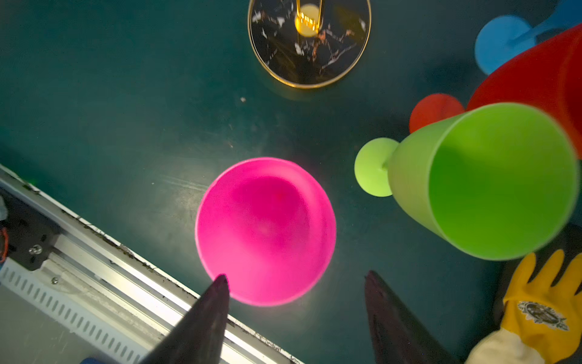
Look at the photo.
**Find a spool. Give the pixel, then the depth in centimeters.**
This photo doesn't show any spool.

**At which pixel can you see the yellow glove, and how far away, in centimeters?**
(535, 302), 25.5 centimeters

